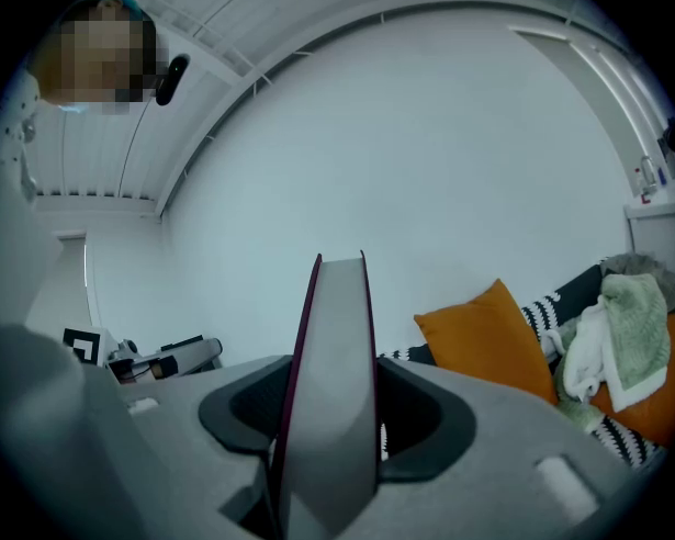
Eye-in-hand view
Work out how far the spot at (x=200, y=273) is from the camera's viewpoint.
1.166 m.
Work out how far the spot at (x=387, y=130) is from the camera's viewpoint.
0.600 m.
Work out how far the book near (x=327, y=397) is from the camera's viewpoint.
0.085 m.
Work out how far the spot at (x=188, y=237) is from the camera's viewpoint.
1.238 m.
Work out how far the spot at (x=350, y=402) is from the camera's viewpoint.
0.083 m.
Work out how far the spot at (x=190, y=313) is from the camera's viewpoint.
1.305 m.
